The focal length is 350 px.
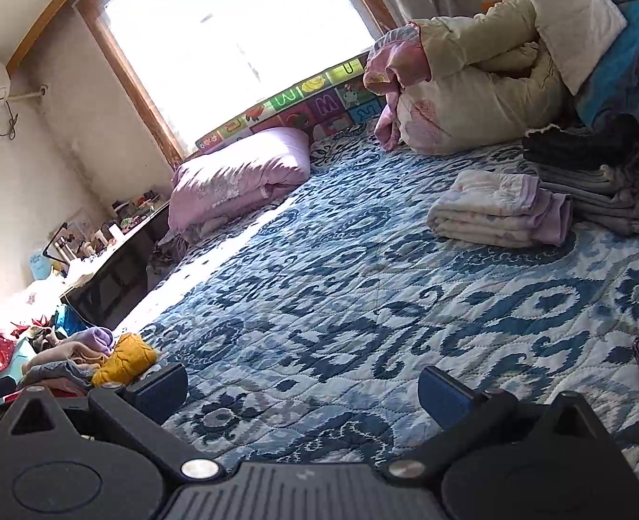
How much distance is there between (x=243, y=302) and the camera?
2.577 ft

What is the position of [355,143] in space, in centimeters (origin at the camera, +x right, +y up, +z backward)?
(18.3, 58.9, -171.0)

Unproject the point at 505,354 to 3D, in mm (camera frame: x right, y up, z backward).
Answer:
(210, -102, -346)

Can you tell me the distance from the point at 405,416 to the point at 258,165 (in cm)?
126.7

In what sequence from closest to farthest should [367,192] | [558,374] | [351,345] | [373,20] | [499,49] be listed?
[558,374] → [351,345] → [499,49] → [367,192] → [373,20]

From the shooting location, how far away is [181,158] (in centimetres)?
205.3

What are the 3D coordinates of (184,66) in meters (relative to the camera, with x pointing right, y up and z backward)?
(-0.812, 1.213, -1.820)

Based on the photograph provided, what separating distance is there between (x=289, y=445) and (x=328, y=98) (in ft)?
5.779

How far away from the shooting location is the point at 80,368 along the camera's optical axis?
2.181 feet

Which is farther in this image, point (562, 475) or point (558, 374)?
point (558, 374)

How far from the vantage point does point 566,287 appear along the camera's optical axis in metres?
0.373

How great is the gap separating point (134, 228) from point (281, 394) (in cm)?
172.3

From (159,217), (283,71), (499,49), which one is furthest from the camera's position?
(159,217)

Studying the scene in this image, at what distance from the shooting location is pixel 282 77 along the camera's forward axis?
182.4 cm

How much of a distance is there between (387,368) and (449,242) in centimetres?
28.4

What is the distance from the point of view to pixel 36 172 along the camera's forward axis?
1767mm

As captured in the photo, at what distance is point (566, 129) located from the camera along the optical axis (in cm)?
73.5

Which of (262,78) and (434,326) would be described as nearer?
(434,326)

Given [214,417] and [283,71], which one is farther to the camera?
[283,71]

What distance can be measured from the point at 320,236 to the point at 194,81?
1.603 meters

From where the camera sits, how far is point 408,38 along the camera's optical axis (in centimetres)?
76.6

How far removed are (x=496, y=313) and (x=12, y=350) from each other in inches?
61.61

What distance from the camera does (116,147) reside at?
2.042 meters
